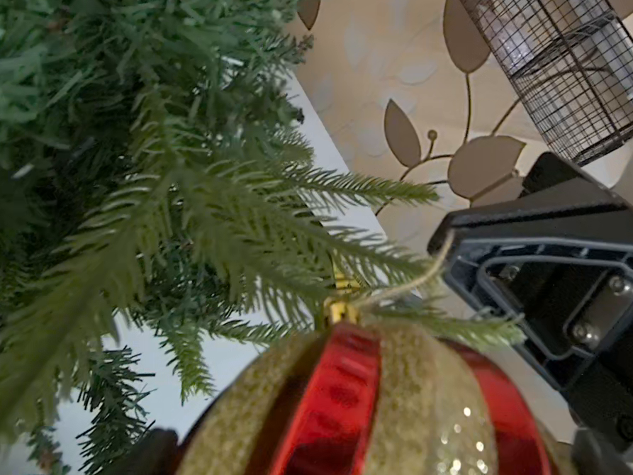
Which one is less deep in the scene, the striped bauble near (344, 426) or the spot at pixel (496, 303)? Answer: the striped bauble near (344, 426)
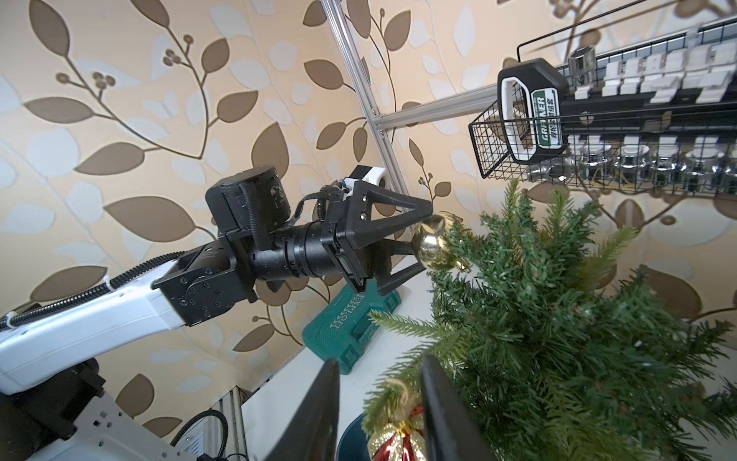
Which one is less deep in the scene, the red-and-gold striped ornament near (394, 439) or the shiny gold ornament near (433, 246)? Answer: the red-and-gold striped ornament
